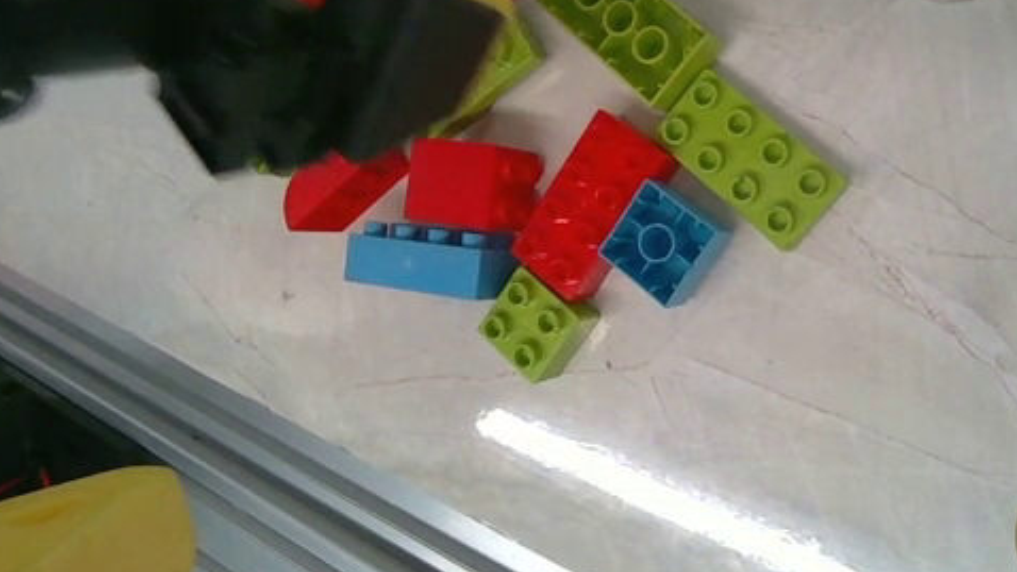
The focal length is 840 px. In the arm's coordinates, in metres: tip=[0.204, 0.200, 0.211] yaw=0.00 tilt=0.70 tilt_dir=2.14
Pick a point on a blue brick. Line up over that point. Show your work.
Blue brick: at (667, 241)
Spot straight below the gripper: (852, 358)
Error right in the image ≈ -0.060 m
Error up in the image ≈ 0.040 m
Image right, in the arm's axes = (cos(yaw), sin(yaw)) = (cos(0.00), sin(0.00)) = (1.000, 0.000)
Image up, in the arm's axes = (-sin(yaw), cos(yaw)) = (0.000, 1.000)
Move = error right · image right + error up · image up = -0.060 · (1.000, 0.000) + 0.040 · (0.000, 1.000) = (-0.060, 0.040) m
Target = tip + move = (0.204, 0.200) + (-0.060, 0.040) = (0.144, 0.240) m
Distance to move = √((-0.060)² + 0.040²) = 0.072 m
Lined up already (within 0.02 m)? 0.072 ≥ 0.02, so no
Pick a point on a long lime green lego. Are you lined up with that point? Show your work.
Long lime green lego: at (728, 141)
Spot straight below the gripper: (852, 358)
Error right in the image ≈ -0.037 m
Error up in the image ≈ 0.074 m
Image right, in the arm's axes = (cos(yaw), sin(yaw)) = (cos(0.00), sin(0.00)) = (1.000, 0.000)
Image up, in the arm's axes = (-sin(yaw), cos(yaw)) = (0.000, 1.000)
Move = error right · image right + error up · image up = -0.037 · (1.000, 0.000) + 0.074 · (0.000, 1.000) = (-0.037, 0.074) m
Target = tip + move = (0.204, 0.200) + (-0.037, 0.074) = (0.167, 0.274) m
Distance to move = √((-0.037)² + 0.074²) = 0.083 m
Lined up (within 0.02 m)? 0.083 ≥ 0.02, so no
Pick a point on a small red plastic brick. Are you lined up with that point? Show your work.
Small red plastic brick: at (613, 158)
Spot straight below the gripper: (852, 358)
Error right in the image ≈ -0.077 m
Error up in the image ≈ 0.070 m
Image right, in the arm's axes = (cos(yaw), sin(yaw)) = (cos(0.00), sin(0.00)) = (1.000, 0.000)
Image up, in the arm's axes = (-sin(yaw), cos(yaw)) = (0.000, 1.000)
Move = error right · image right + error up · image up = -0.077 · (1.000, 0.000) + 0.070 · (0.000, 1.000) = (-0.077, 0.070) m
Target = tip + move = (0.204, 0.200) + (-0.077, 0.070) = (0.127, 0.270) m
Distance to move = √((-0.077)² + 0.070²) = 0.104 m
Lined up (within 0.02 m)? 0.104 ≥ 0.02, so no
